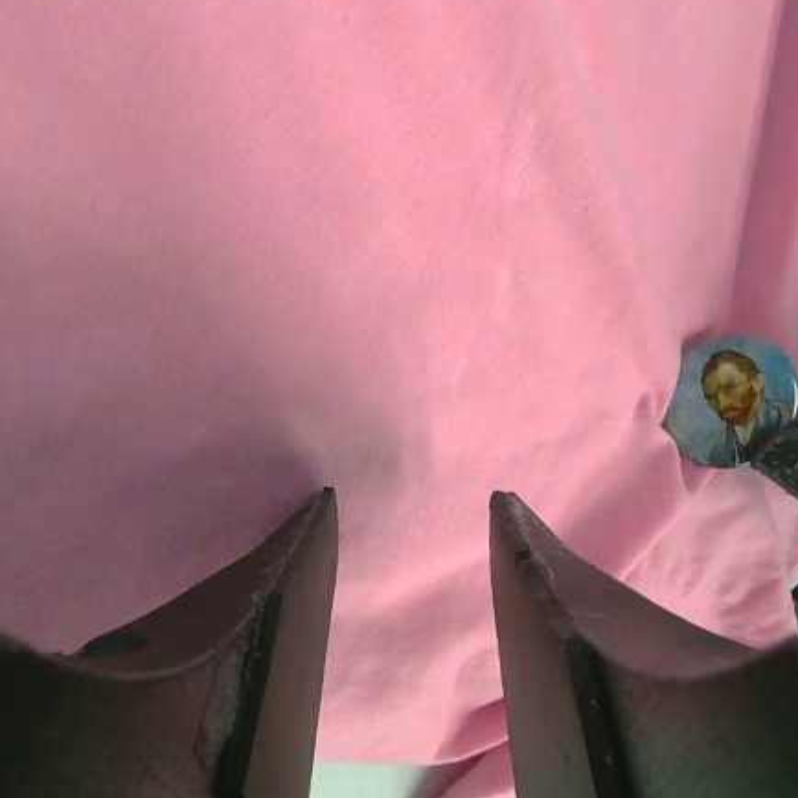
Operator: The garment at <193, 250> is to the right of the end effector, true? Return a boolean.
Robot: false
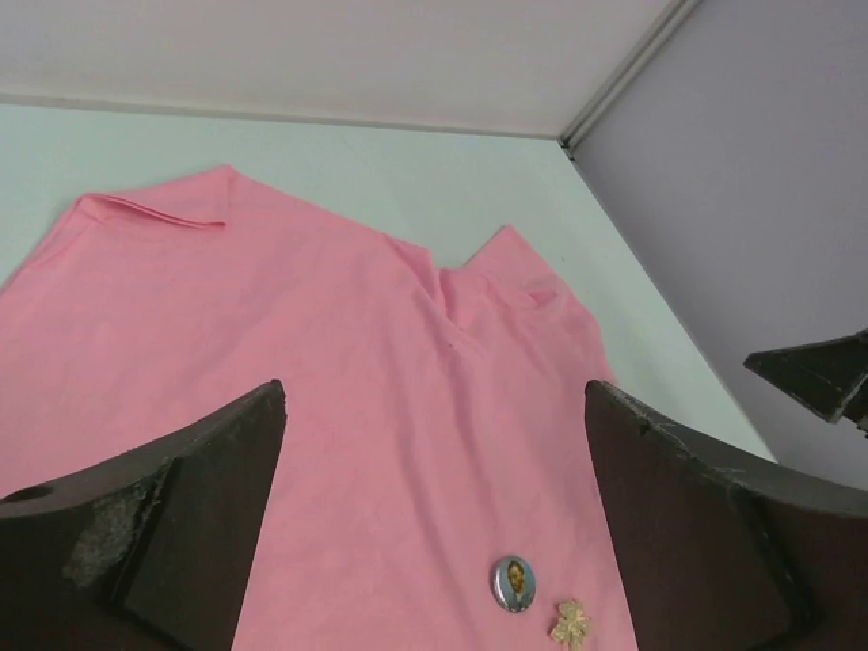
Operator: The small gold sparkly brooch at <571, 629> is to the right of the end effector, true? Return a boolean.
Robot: true
